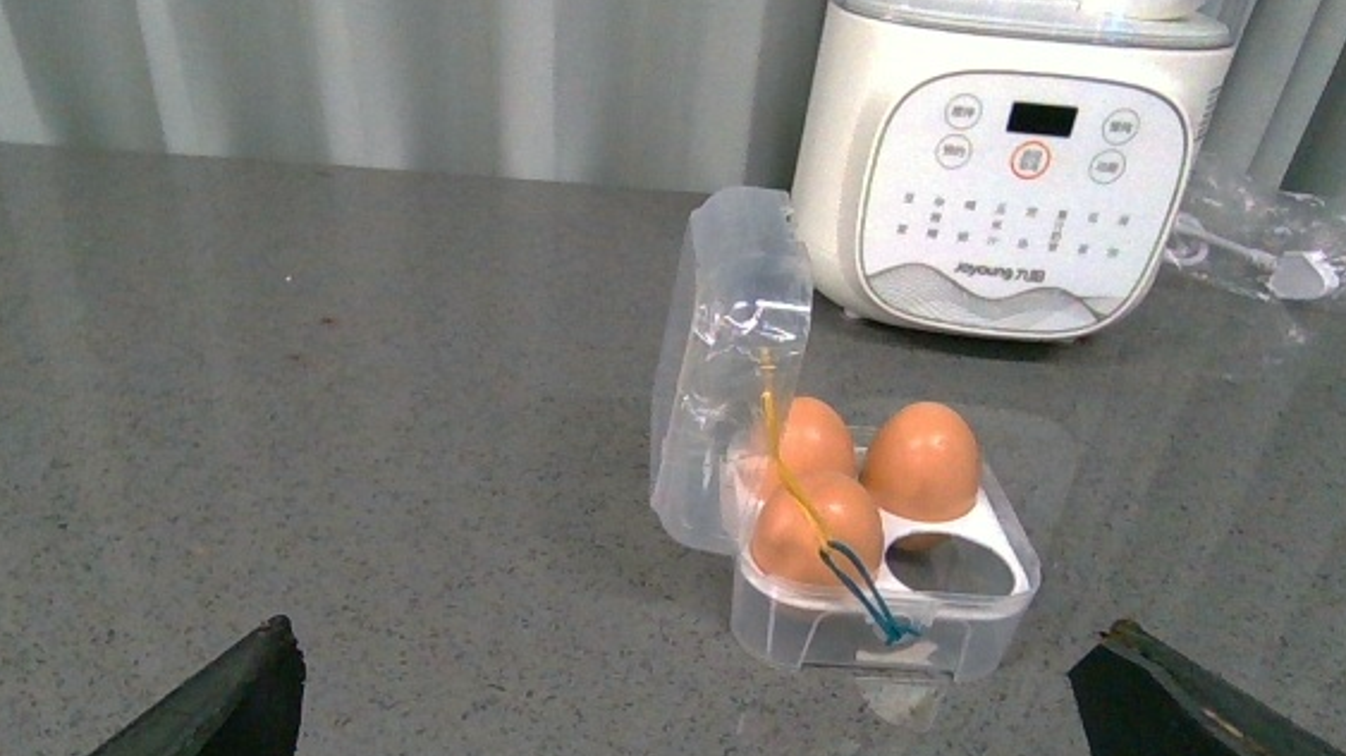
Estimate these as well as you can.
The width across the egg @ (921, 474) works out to 40 millimetres.
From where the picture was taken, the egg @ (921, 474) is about 337 millimetres away.
